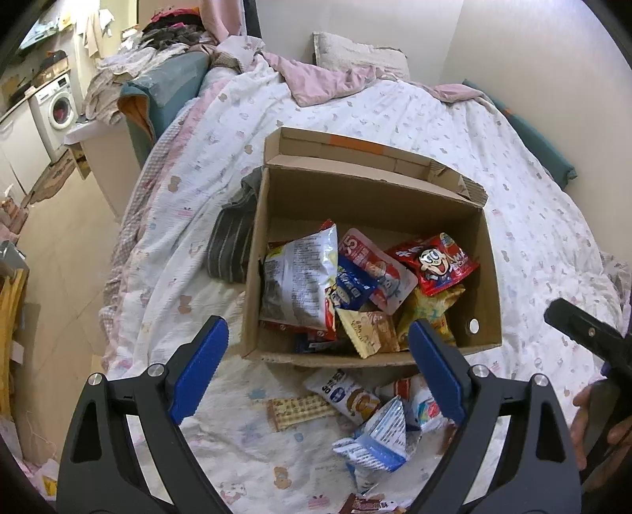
How much farther point 141,291 is than point 406,382 from the camera: 49 millimetres.
Along the camera's viewing axis, point 458,101 is 889 millimetres out.
The vector from point 468,116 to point 458,101 has a length of 155 millimetres.
In camera coordinates, point 416,431 has a depth of 193 millimetres.
